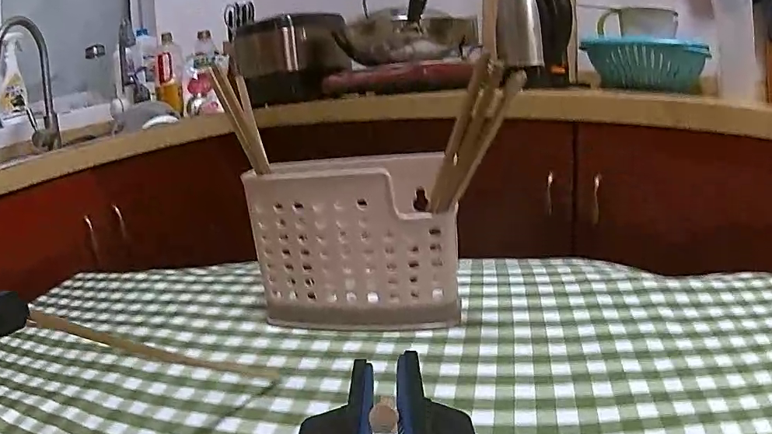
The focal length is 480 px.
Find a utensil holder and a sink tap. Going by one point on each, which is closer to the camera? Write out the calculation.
Utensil holder: at (346, 248), depth ~ 40.9 cm
Sink tap: at (43, 136), depth ~ 98.7 cm
Comparison: 40.9 < 98.7
Answer: utensil holder
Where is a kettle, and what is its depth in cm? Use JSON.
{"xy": [536, 6], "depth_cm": 78.9}
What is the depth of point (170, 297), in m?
0.541
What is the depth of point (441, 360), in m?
0.375
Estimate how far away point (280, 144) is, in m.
0.989
